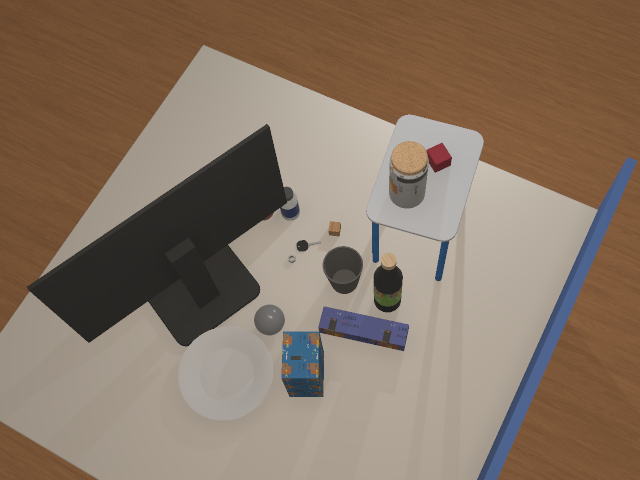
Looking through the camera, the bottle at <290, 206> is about 1.81 metres away.
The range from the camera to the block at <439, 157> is 1.58 metres.
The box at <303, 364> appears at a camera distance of 1.57 metres.
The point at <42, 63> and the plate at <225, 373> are 1.66 metres apart.
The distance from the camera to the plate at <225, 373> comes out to 1.73 metres.
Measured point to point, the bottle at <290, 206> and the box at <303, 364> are 0.40 metres apart.
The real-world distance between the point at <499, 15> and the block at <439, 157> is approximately 1.45 metres.
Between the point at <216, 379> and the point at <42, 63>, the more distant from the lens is the point at <42, 63>.
